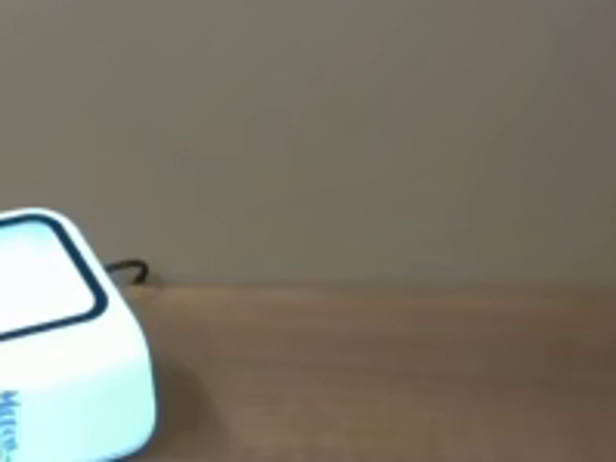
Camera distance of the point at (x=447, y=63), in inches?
23.3 inches

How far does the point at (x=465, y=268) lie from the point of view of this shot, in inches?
25.2 inches

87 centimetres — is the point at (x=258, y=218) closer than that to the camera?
yes

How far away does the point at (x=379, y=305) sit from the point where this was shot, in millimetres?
618 millimetres

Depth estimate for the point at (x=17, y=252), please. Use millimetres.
473 millimetres

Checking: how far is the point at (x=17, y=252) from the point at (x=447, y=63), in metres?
0.260 metres

